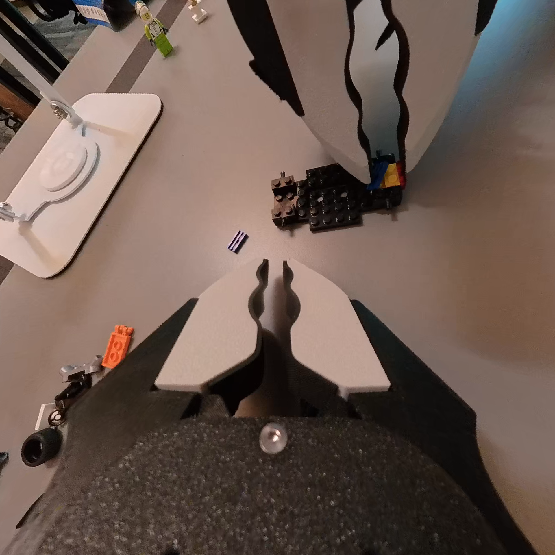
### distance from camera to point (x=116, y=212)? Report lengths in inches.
Seen from the camera, point (x=116, y=212) lies at a depth of 8.8 inches.

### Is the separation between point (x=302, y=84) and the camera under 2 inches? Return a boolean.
False

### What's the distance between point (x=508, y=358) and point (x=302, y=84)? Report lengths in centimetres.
The segment joining point (x=508, y=358) and point (x=302, y=84) has a length of 15.7 centimetres.

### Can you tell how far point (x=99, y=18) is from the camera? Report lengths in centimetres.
The depth of point (x=99, y=18) is 37.0 centimetres.

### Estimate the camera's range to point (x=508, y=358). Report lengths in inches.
Point (x=508, y=358) lies at roughly 4.3 inches from the camera.

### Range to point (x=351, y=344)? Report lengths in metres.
The camera sees point (x=351, y=344) at a depth of 0.076 metres.

